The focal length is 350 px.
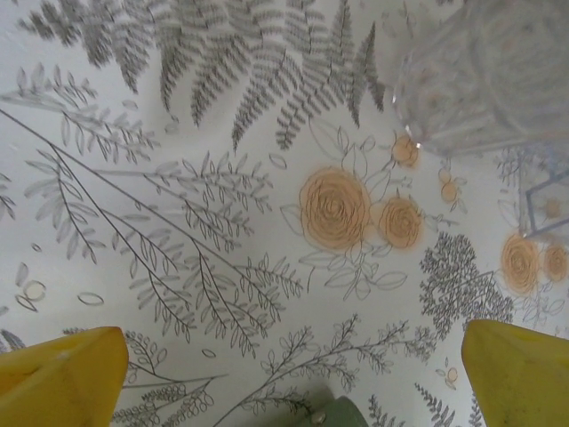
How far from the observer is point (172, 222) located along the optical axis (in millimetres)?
132

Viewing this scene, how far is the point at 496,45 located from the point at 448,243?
10.6 centimetres

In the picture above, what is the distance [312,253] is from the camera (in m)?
0.158

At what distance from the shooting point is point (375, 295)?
172 millimetres

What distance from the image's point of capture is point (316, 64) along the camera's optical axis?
0.168 metres

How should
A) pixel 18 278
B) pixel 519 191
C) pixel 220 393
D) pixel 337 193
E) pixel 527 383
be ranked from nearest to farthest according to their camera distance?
pixel 527 383, pixel 18 278, pixel 220 393, pixel 337 193, pixel 519 191

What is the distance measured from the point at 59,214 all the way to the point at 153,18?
84 millimetres

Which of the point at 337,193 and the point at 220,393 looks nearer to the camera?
the point at 220,393

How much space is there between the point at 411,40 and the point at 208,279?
0.572 ft

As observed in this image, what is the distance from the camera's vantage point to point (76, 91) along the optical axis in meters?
0.122

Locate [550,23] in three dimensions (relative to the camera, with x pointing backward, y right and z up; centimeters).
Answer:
(-11.7, 8.9, 6.5)

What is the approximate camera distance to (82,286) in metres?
0.118

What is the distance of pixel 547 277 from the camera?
0.238 m

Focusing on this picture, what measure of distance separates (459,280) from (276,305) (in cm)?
11.5

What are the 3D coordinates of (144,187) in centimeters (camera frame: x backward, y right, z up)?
(-12.9, -5.4, 1.0)

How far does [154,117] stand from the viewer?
0.435ft

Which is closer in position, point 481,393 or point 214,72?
point 481,393

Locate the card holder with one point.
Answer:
(336,414)
